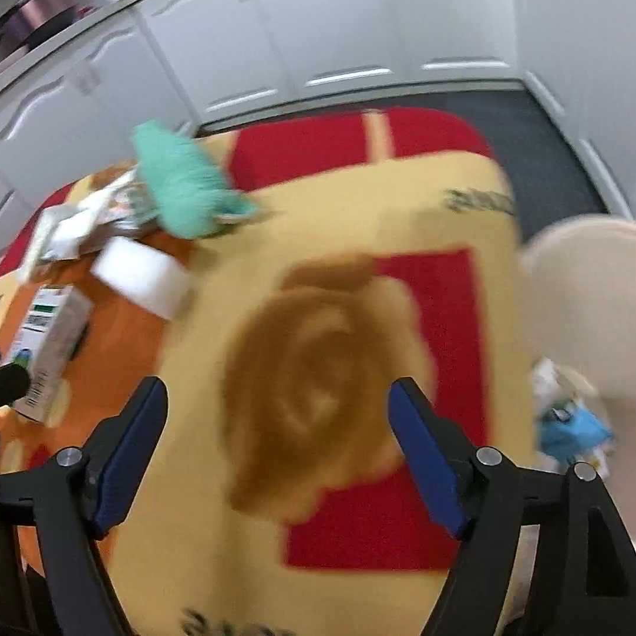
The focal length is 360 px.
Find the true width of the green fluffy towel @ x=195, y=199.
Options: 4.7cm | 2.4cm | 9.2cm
4.7cm
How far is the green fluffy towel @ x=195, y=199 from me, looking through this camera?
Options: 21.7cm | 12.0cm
21.7cm
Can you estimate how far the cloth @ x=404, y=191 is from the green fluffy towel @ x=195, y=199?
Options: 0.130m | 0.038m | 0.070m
0.130m
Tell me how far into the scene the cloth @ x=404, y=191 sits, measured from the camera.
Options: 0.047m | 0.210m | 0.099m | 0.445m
0.210m
